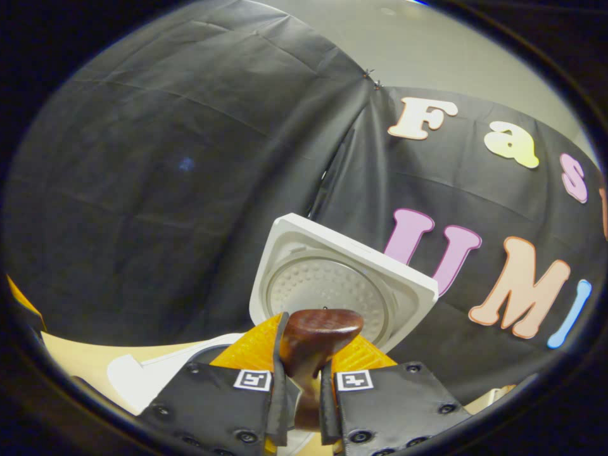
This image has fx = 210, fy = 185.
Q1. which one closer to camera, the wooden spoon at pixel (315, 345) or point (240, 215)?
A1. Going with the wooden spoon at pixel (315, 345).

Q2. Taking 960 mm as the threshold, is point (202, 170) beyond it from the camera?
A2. no

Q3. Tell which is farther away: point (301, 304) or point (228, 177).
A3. It would be point (228, 177).

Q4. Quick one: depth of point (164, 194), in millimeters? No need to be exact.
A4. Roughly 579 mm.

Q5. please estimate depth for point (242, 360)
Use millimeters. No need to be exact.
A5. That's 76 mm.

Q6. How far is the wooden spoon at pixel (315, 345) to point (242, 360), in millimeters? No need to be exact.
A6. I get 39 mm.

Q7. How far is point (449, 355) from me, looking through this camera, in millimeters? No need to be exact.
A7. Around 381 mm.

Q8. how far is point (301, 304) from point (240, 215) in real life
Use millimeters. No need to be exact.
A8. Roughly 490 mm.

